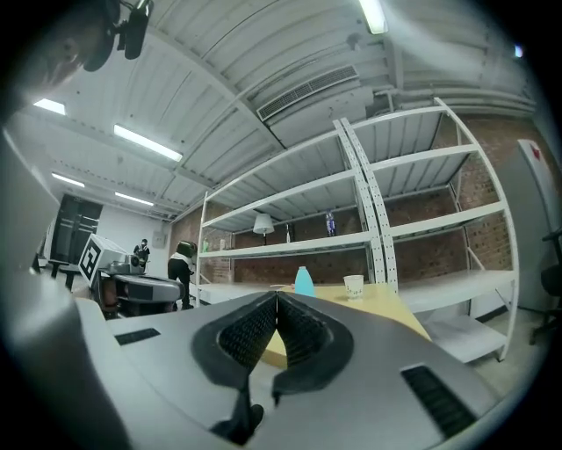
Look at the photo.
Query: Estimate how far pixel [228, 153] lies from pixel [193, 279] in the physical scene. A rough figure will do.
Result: roughly 3.0 meters
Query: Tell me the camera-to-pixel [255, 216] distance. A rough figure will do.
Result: roughly 1.5 meters
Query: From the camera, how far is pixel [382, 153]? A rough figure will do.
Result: roughly 1.1 meters
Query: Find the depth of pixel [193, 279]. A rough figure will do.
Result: roughly 2.8 meters
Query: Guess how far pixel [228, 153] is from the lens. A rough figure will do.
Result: roughly 2.3 meters
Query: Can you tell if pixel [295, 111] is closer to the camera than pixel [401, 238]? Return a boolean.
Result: false
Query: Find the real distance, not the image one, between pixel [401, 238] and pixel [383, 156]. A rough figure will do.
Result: roughly 0.9 meters
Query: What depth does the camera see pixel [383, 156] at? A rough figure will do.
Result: roughly 1.1 meters
